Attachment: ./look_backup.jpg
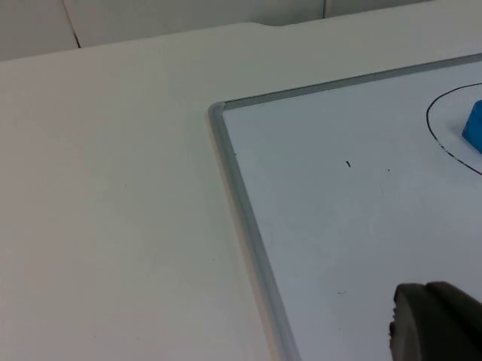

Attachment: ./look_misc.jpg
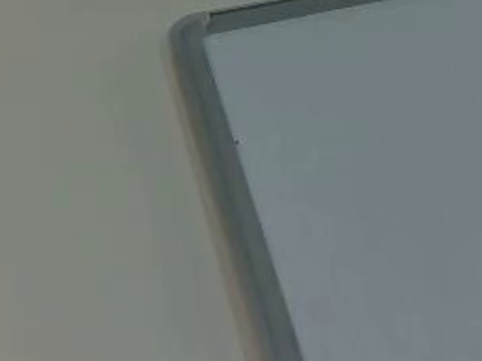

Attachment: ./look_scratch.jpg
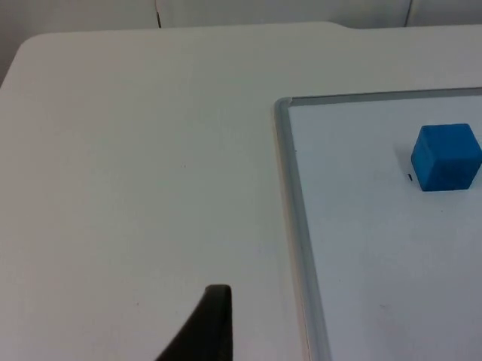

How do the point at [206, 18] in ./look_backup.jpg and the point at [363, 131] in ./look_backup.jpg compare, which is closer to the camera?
the point at [363, 131] in ./look_backup.jpg
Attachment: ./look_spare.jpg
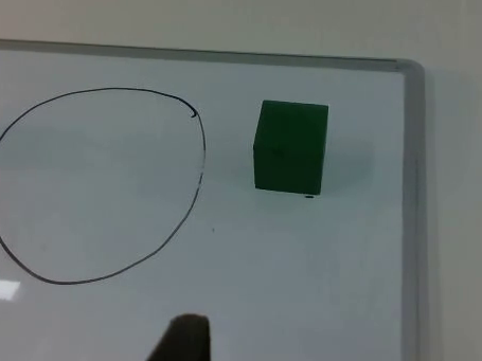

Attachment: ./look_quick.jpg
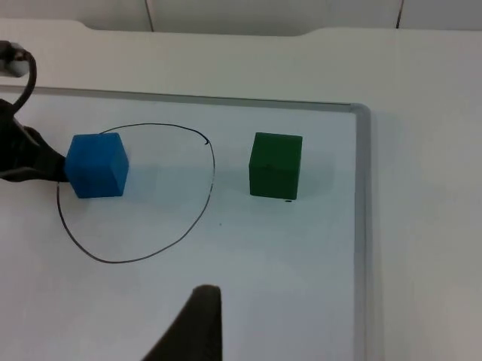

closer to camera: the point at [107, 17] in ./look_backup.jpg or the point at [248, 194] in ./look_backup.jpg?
the point at [248, 194] in ./look_backup.jpg
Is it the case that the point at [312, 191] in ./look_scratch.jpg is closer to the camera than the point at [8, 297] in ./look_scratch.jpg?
no
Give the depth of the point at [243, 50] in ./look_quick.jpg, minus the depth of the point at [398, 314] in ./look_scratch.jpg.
11.3 inches
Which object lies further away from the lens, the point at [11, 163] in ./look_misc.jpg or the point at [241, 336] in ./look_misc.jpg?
the point at [11, 163] in ./look_misc.jpg
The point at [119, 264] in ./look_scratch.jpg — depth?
approximately 17.7 inches
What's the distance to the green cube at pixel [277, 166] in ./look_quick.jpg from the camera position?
approximately 17.7 inches
